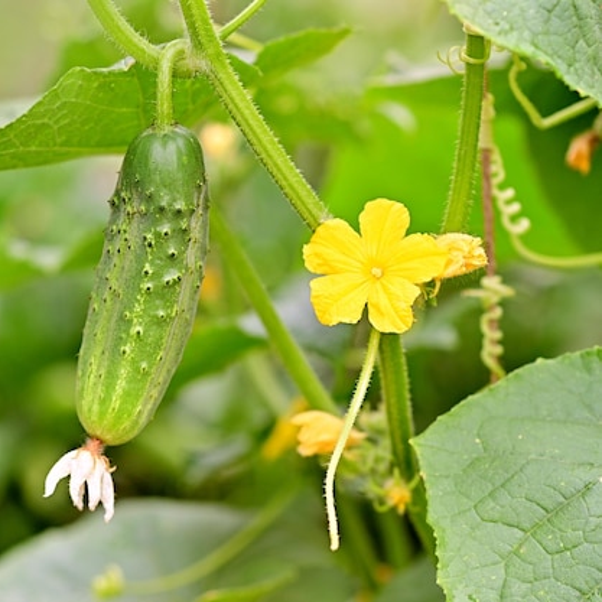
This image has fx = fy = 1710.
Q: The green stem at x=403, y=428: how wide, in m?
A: around 0.007 m
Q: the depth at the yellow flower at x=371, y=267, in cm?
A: around 47.5 cm
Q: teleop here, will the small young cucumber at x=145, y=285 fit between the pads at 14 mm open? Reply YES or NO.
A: NO
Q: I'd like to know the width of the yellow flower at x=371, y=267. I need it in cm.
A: around 3.7 cm
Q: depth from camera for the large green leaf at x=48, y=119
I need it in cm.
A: around 52.3 cm
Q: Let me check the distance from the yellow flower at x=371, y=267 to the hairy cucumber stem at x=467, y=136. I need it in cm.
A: around 5.5 cm
